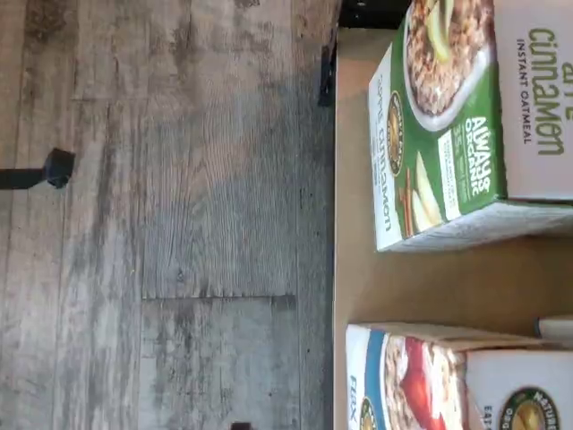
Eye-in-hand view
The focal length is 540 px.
<question>Range to the point at 129,127? I need it in cm.</question>
<answer>48.6</answer>
<question>Which has the larger depth value, the point at 460,292 or the point at 175,390?</question>
<answer>point at 175,390</answer>
<question>So which is further, the point at 362,98 or the point at 134,15?</question>
<answer>point at 134,15</answer>
<question>how far away is the point at 129,127 from the point at 175,390
I need it in cm.</question>
<answer>23.2</answer>
<question>the depth at the point at 265,363? I need it in cm.</question>
<answer>45.4</answer>
